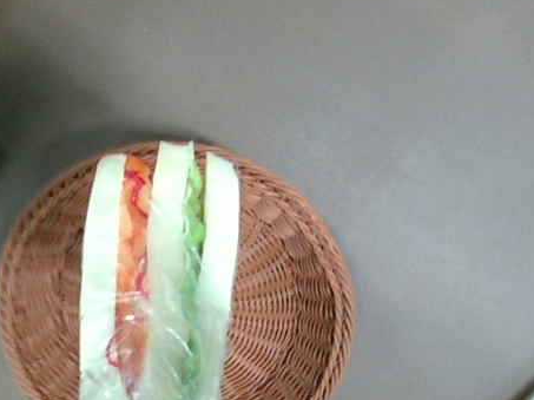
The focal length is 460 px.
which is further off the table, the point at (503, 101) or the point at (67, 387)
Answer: The point at (67, 387).
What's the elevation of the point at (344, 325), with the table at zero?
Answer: About 57 millimetres.
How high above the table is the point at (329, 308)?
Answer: About 50 millimetres.
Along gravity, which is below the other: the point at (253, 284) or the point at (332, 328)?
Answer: The point at (253, 284).
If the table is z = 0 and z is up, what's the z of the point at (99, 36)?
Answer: About 0 millimetres.
